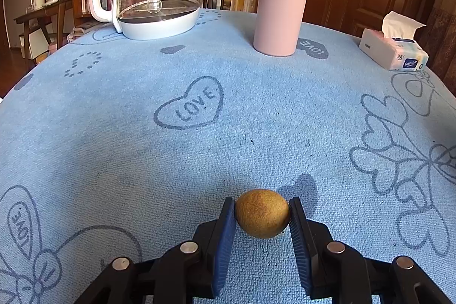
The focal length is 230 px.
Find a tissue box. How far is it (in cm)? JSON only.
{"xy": [394, 54], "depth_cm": 32.8}
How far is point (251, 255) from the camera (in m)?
0.121
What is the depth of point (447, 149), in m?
0.223
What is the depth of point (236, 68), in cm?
25.9
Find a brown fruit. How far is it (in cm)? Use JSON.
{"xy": [261, 211], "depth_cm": 10.7}
